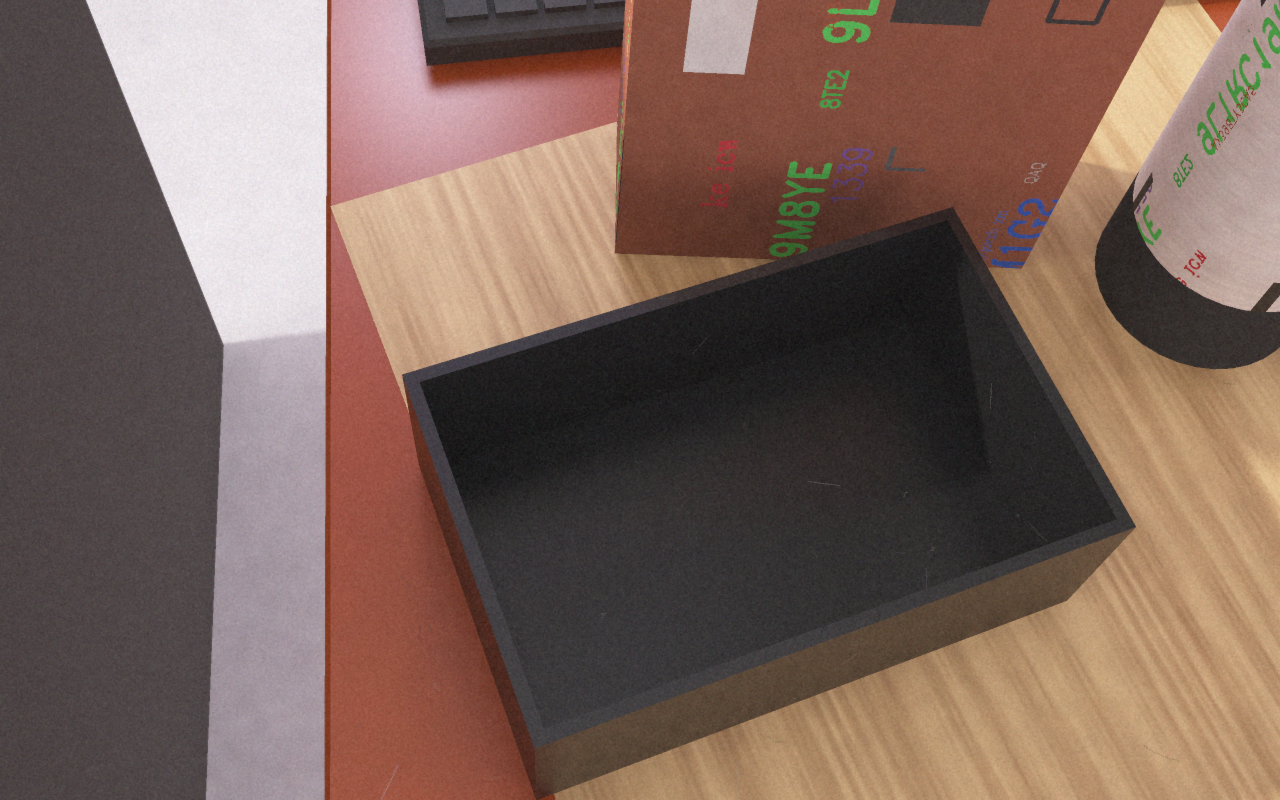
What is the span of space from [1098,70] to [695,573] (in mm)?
198

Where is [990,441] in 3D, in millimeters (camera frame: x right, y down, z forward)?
(117, 14, 487)

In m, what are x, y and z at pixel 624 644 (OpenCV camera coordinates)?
(-0.005, 0.077, 0.460)

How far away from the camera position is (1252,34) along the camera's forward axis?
418 millimetres

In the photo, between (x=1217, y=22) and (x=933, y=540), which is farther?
(x=1217, y=22)

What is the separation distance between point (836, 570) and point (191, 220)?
125.3 centimetres

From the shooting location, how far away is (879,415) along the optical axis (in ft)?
1.65

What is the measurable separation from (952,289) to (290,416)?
109.5 centimetres

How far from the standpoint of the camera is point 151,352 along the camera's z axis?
3.912 ft

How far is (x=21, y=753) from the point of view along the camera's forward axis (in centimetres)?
82.8

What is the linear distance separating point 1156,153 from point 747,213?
13.7 cm

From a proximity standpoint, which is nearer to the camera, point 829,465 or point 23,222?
point 829,465

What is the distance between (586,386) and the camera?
47.4cm

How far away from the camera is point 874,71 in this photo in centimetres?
43.9

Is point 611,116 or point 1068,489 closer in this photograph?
point 1068,489

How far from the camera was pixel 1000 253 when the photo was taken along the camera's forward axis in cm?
52.7

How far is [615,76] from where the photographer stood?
568 mm
